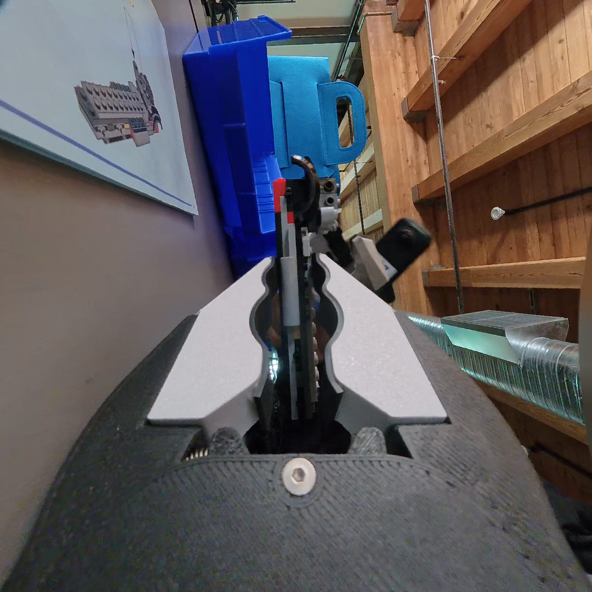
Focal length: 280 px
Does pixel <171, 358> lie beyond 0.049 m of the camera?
yes
